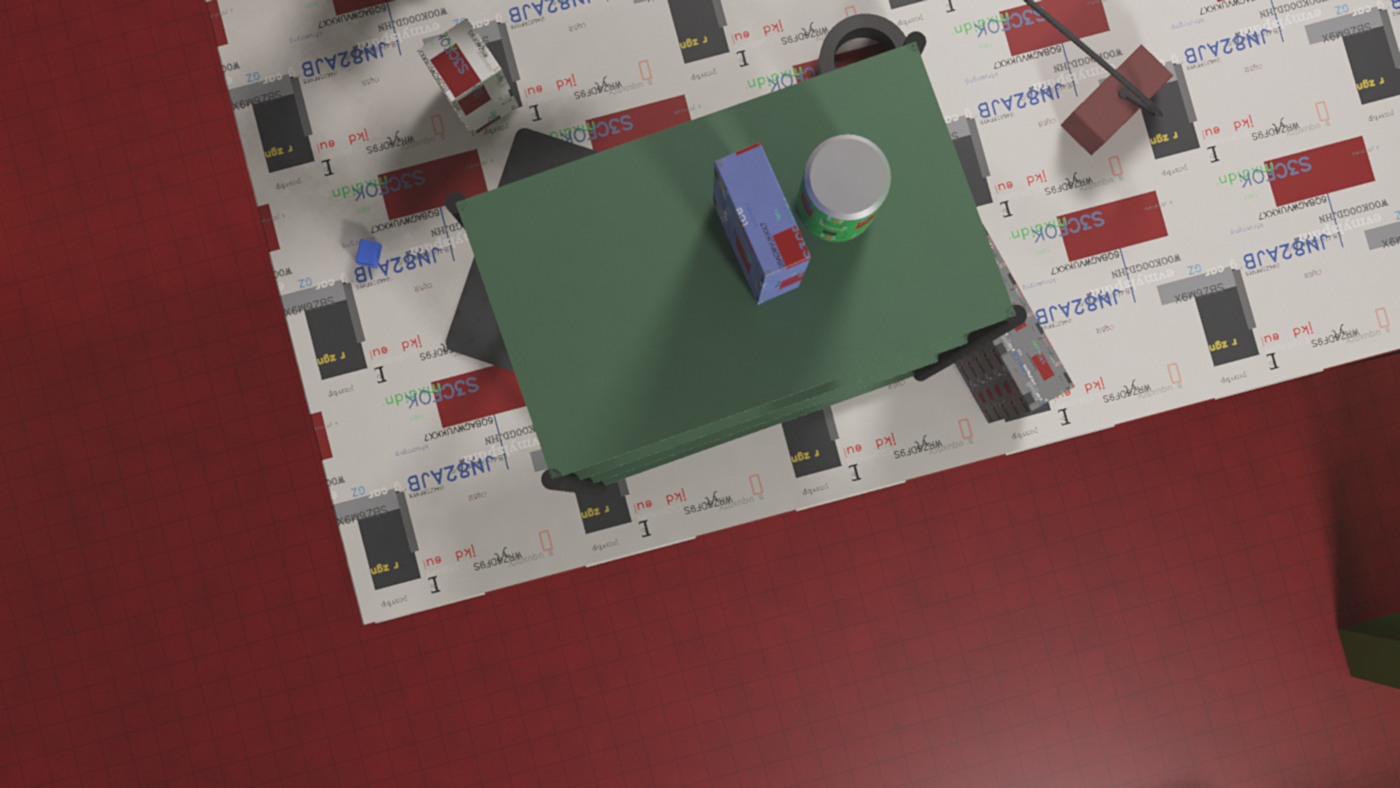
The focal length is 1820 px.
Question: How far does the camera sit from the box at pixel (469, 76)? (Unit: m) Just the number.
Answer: 2.00

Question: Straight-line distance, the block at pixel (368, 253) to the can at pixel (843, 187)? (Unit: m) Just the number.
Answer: 0.91

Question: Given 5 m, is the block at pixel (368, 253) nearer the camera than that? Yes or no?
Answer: yes

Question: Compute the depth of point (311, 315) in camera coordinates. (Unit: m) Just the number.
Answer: 2.17

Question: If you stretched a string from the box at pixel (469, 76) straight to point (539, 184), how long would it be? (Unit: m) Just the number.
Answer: 0.53

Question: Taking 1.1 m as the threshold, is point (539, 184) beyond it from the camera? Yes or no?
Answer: yes

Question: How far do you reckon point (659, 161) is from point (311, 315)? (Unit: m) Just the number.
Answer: 0.79

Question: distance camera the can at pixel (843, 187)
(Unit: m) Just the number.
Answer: 1.38

